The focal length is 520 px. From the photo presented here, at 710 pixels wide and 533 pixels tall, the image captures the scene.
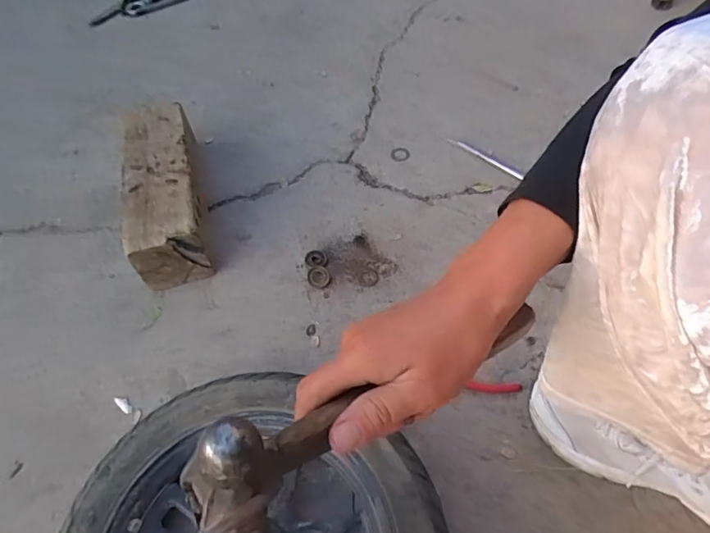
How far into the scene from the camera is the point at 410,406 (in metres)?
0.278

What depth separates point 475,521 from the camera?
0.514m

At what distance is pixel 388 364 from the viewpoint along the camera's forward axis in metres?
0.282

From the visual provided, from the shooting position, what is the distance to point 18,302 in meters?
0.655

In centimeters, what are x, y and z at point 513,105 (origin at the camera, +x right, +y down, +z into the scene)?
(26.6, -27.0, 86.3)

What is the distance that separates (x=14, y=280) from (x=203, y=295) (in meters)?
0.254

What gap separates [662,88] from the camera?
22.4 cm

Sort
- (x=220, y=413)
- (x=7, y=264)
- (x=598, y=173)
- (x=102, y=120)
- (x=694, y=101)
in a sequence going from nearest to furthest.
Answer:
1. (x=694, y=101)
2. (x=598, y=173)
3. (x=220, y=413)
4. (x=7, y=264)
5. (x=102, y=120)

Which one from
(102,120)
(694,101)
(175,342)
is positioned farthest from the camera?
(102,120)

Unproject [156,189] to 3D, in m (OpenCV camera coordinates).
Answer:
(-0.245, -0.095, 0.636)

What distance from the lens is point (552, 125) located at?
81.8 cm

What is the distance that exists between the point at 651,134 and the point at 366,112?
2.164ft

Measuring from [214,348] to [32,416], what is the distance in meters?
0.214

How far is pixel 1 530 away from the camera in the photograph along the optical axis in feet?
1.712

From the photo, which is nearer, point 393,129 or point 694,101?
point 694,101

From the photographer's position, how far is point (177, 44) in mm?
894

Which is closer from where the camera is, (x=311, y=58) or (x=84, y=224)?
(x=84, y=224)

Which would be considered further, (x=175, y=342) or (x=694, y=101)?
(x=175, y=342)

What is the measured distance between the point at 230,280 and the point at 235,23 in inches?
21.70

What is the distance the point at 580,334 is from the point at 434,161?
445 millimetres

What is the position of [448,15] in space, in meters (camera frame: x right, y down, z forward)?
(0.180, -0.484, 0.997)

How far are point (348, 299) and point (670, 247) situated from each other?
45.5 cm

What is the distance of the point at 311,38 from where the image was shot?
3.024ft
